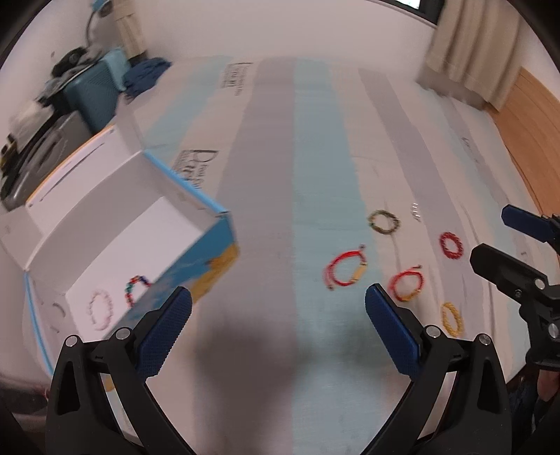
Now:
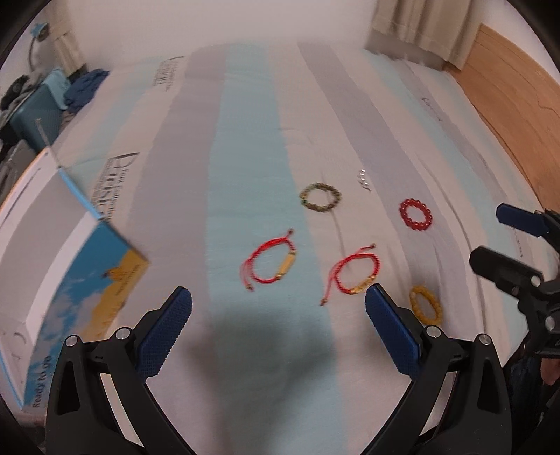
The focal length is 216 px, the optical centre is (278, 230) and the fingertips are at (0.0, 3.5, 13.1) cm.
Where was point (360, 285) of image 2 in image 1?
[409, 295]
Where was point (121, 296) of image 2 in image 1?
[208, 284]
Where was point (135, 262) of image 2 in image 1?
[230, 254]
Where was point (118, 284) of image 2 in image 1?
[212, 272]
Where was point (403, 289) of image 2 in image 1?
[437, 303]
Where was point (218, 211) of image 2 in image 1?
[302, 221]
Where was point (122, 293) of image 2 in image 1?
[210, 281]
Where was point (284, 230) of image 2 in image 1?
[357, 245]
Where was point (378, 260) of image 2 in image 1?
[422, 278]
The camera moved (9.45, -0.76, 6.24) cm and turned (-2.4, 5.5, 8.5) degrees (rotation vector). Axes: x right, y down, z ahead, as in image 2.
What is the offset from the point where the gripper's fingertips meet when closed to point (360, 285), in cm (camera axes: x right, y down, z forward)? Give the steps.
Same point in image 1: (409, 295)
Lens distortion: too large to triangulate
Depth by eye ≈ 26.2 cm
Right of the camera ≈ 10.8 cm
Down from the camera ≈ 7.2 cm
From the fingertips = (right, down, depth) − fingertips = (10.8, 7.2, 26.2) − (0.0, 3.5, 13.1) = (10.8, 3.7, 13.1) cm
Would the fingertips close on that exact spot? no
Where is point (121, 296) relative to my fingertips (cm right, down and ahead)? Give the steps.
Same point in image 1: (208, 284)
Lens distortion: too large to triangulate
Depth by eye ≈ 22.4 cm
Right of the camera ≈ -21.0 cm
Down from the camera ≈ 9.0 cm
From the fingertips = (right, down, depth) − fingertips = (-21.0, 9.0, 22.4) − (0.0, 3.5, 13.1) = (-21.0, 5.5, 9.3) cm
Would the fingertips close on that exact spot? no
